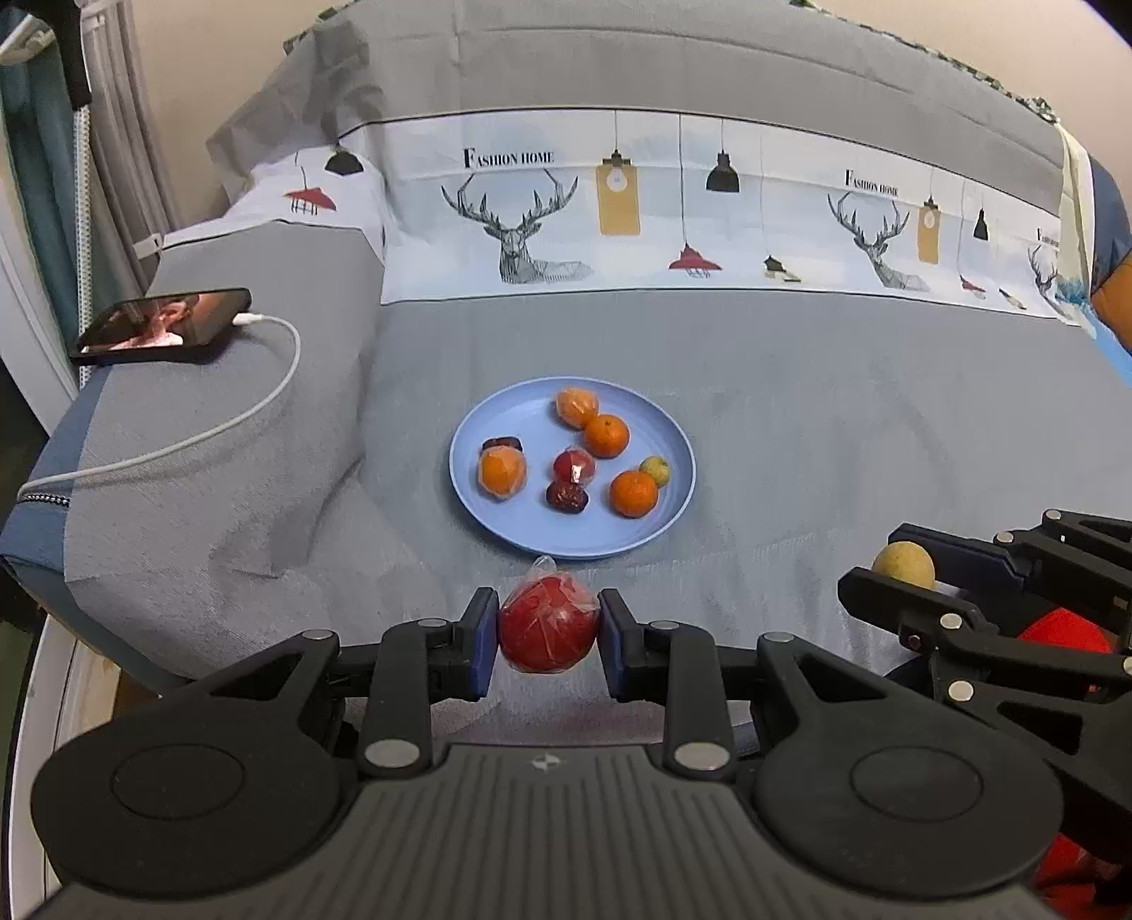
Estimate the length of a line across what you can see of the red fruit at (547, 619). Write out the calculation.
Physical span ≈ 2.6 cm
Edge pixels: (547, 575), (547, 672)
Span in pixels = 672 - 575 = 97 px
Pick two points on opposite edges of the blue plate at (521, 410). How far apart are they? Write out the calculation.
Physical span ≈ 19.5 cm
Edge pixels: (449, 467), (695, 467)
Span in pixels = 695 - 449 = 246 px
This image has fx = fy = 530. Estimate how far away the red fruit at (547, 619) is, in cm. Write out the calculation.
Distance = focal length * physical span / span in pixels = 530 * 2.6 / 97 = 14.2 cm
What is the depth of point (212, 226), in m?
0.419
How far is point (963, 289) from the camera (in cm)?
71.2
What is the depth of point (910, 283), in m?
0.701
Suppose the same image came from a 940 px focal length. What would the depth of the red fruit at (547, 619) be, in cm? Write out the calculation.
Distance = focal length * physical span / span in pixels = 940 * 2.6 / 97 = 25.2 cm
